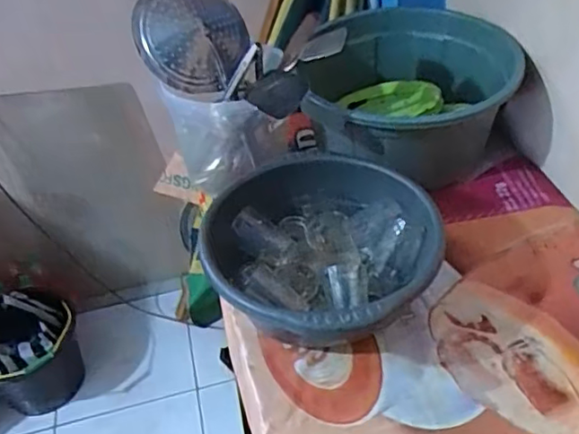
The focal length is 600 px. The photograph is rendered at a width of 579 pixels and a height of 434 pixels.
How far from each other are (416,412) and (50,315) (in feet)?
3.890

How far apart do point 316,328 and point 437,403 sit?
22.0cm

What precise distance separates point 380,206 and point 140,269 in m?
1.223

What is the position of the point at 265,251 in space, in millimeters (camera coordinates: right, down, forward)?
(-37, 53, 937)

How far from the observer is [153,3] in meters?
1.145

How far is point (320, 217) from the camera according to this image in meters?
0.929

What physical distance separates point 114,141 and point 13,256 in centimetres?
49.0

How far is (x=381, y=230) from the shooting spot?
3.168 ft

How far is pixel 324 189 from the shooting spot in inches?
41.24

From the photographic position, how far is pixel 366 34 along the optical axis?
4.347ft

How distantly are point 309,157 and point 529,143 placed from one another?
493 mm

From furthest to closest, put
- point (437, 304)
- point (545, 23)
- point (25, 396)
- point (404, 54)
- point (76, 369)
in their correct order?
point (76, 369) > point (25, 396) > point (404, 54) > point (545, 23) > point (437, 304)

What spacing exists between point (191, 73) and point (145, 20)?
12.8 centimetres

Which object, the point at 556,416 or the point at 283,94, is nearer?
the point at 556,416

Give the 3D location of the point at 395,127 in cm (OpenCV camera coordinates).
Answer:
(18.4, -15.5, 104.5)

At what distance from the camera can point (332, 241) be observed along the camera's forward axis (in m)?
0.940

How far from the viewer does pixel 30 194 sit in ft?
5.926

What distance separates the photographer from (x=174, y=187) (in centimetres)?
142.5

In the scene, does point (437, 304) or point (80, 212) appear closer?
point (437, 304)

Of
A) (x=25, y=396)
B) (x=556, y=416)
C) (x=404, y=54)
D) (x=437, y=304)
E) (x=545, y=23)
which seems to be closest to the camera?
(x=556, y=416)

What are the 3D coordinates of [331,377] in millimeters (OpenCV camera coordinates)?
(61, 233, 879)

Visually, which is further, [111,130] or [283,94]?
[111,130]

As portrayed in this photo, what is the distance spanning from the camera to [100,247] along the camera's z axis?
1949 mm
